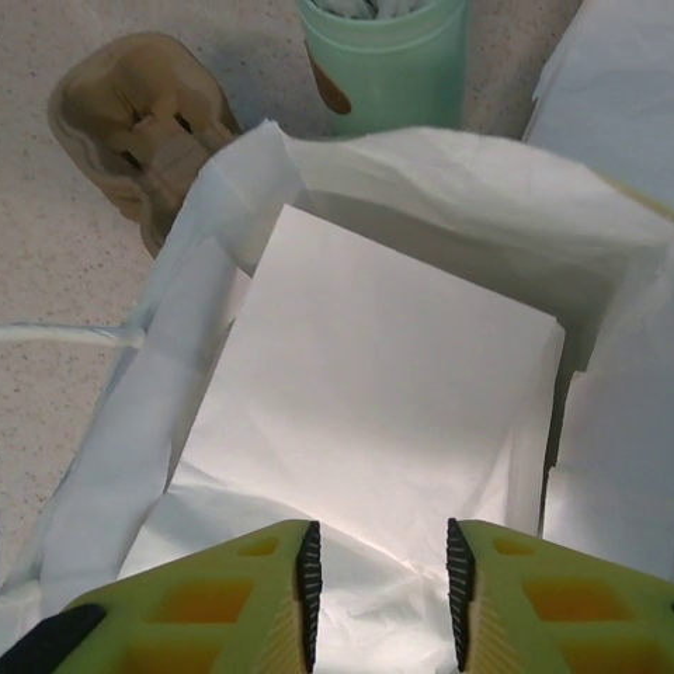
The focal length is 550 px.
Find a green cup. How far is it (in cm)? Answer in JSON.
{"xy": [391, 73], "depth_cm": 31.8}
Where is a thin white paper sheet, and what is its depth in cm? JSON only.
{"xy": [378, 403], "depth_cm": 16.7}
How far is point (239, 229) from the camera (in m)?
0.16
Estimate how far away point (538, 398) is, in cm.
16.7
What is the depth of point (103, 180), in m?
0.35
